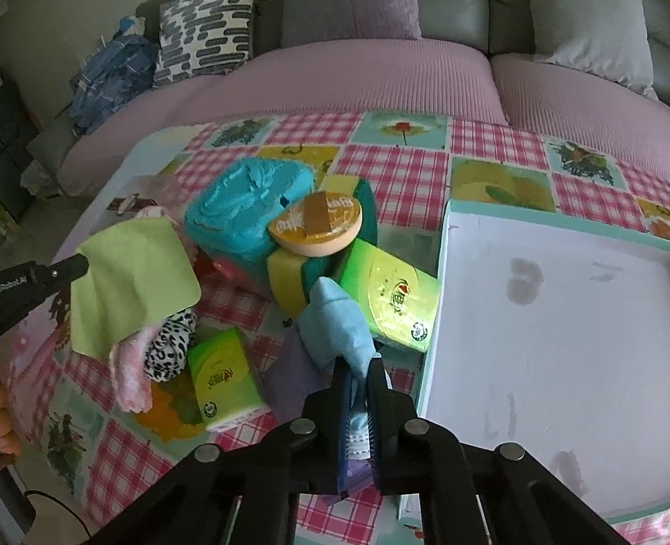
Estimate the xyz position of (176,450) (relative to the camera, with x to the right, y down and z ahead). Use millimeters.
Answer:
(-124, 133, 185)

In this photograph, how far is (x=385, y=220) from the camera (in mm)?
273

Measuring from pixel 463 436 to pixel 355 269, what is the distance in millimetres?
122

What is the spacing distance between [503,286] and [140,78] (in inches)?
56.59

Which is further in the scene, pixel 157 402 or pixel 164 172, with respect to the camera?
pixel 164 172

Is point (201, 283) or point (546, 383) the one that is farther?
point (201, 283)

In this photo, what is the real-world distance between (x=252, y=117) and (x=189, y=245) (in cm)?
32.9

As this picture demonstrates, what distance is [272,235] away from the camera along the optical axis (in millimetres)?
172

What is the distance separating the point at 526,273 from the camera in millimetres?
210

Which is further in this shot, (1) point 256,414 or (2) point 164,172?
(2) point 164,172

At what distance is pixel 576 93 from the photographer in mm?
397

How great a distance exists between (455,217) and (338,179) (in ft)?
0.35

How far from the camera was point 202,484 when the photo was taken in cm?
5.5

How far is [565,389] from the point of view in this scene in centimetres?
15.4

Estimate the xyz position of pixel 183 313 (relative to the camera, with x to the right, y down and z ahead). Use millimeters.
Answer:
(-119, 31, 219)

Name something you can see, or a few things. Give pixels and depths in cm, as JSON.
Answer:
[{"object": "round yellow puff", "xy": [319, 224], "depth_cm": 16.2}, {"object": "white tray", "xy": [575, 333], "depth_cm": 17.3}, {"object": "purple cloth", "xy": [294, 373], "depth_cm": 15.9}, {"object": "yellow sponge", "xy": [289, 282], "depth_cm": 17.1}, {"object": "pink fluffy cloth", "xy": [131, 373], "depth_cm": 17.9}, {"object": "light blue cloth", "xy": [334, 323], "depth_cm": 12.4}]

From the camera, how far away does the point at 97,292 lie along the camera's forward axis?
18.3 cm

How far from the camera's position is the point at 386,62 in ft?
1.75
